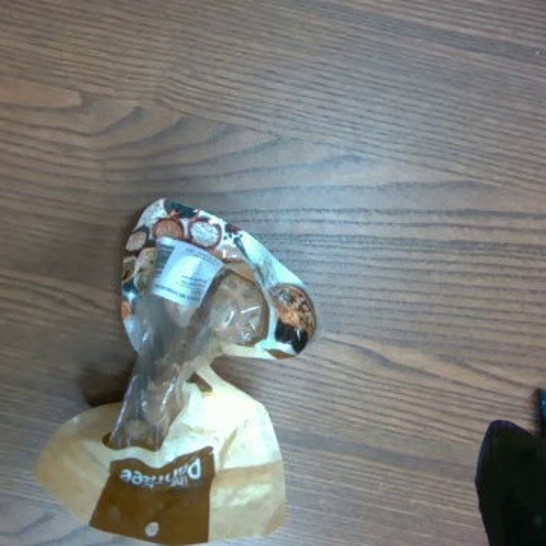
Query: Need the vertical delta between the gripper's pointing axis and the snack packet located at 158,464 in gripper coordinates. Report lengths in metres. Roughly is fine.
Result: Nudge it 0.16 meters down.
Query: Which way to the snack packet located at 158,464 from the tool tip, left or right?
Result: It's left for the snack packet located at 158,464.
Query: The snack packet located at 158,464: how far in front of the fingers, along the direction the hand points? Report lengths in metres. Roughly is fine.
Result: Something like 0.14 meters.
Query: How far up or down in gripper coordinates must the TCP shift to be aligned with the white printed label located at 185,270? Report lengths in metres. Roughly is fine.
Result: It's 0.05 meters down in the gripper's frame.
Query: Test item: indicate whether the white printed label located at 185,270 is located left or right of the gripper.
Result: Left, no doubt.
